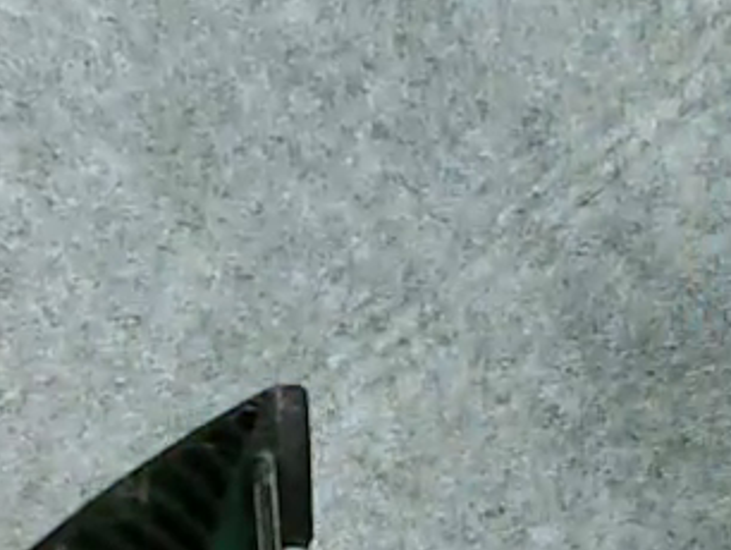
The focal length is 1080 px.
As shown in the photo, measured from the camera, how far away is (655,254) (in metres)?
0.250

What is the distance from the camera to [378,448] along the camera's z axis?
26.0 centimetres

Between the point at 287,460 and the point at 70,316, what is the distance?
143mm

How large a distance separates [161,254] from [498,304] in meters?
0.079

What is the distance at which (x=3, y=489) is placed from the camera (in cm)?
26.2

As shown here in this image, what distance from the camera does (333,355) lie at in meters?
0.255

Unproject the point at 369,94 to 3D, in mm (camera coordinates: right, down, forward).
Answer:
(1, -40, 242)

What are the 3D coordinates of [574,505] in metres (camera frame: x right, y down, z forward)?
(0.050, 0.055, 0.263)

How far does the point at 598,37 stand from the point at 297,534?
153 mm

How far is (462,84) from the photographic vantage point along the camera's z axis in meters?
0.242

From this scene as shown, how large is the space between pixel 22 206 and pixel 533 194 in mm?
117

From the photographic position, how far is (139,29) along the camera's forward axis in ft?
0.784

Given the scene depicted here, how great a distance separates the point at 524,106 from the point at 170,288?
0.091 metres

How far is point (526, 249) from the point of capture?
0.250m

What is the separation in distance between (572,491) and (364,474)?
50mm

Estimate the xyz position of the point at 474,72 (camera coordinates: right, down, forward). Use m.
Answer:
(0.024, -0.045, 0.241)

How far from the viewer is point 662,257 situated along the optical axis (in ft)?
0.822

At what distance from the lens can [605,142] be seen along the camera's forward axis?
0.245 metres
